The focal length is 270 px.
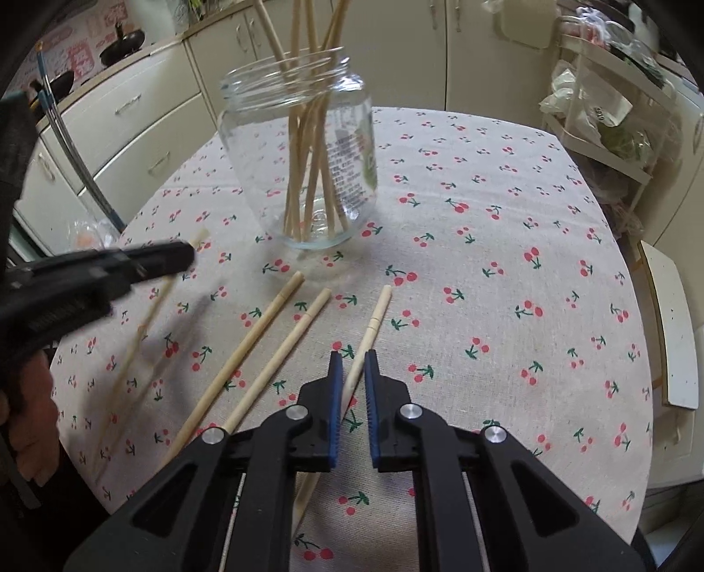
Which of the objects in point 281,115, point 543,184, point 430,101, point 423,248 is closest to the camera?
point 281,115

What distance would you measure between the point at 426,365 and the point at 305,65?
0.486 ft

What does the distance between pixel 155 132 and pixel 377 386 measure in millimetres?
1332

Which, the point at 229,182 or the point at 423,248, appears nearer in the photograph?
the point at 423,248

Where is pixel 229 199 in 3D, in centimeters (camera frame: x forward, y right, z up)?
(22.4, -11.7, 8.9)

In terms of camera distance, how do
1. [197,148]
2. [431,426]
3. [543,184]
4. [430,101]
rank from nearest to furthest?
1. [431,426]
2. [543,184]
3. [430,101]
4. [197,148]

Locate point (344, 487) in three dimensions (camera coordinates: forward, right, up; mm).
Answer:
(97, -4, -84)

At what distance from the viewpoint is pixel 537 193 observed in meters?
0.183

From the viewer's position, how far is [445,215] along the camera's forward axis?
179 mm

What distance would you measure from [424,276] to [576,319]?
4.02 inches

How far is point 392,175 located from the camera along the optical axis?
0.700 feet

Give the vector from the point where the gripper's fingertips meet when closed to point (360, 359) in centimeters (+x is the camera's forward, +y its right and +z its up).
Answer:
(0.2, 0.2, 0.5)

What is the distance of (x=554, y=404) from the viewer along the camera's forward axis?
0.100 meters

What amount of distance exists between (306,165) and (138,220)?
0.863 feet

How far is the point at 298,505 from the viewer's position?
3.65 inches

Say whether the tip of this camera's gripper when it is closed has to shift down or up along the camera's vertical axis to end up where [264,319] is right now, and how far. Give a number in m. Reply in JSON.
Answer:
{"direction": "up", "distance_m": 0.023}

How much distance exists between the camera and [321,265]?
0.550 feet

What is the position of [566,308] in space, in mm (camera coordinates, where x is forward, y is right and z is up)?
(128, 130, -8)

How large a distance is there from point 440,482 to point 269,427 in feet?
0.163

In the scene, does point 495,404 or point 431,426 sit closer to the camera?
point 431,426

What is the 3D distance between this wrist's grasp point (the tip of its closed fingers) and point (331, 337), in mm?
22

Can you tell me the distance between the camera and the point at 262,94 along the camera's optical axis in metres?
0.088

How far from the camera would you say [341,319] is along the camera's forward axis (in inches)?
5.72

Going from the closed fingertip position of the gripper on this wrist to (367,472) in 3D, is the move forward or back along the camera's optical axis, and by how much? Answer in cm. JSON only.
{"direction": "back", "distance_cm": 2.9}

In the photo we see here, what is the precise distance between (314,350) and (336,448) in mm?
70

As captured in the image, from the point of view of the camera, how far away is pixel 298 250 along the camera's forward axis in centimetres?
17.7
